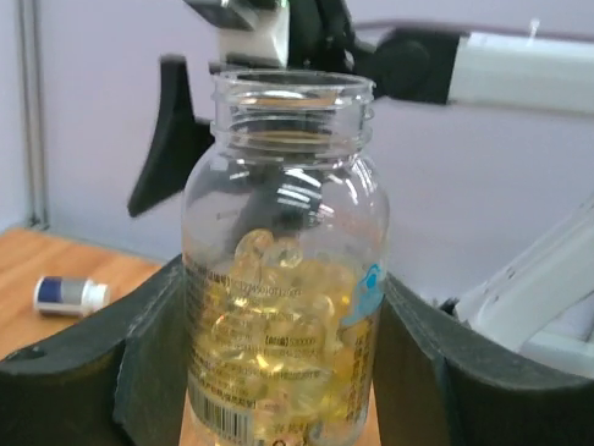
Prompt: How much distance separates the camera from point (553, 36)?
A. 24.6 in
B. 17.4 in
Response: A

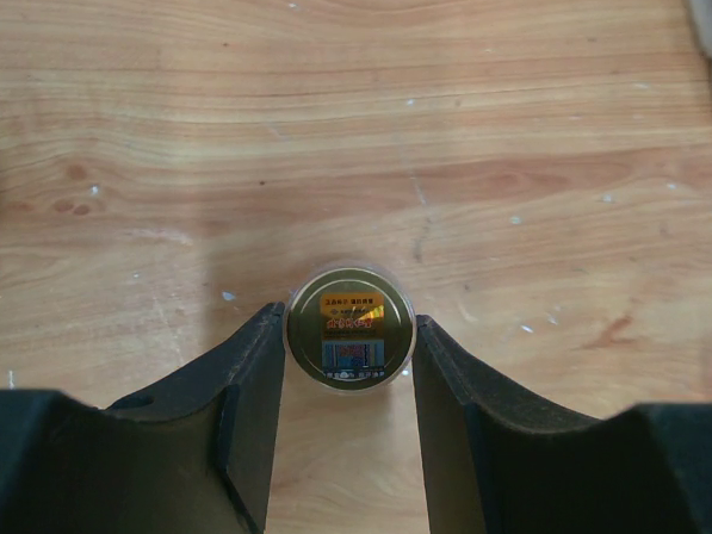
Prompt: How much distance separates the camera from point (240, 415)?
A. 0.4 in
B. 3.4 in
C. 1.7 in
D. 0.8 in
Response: B

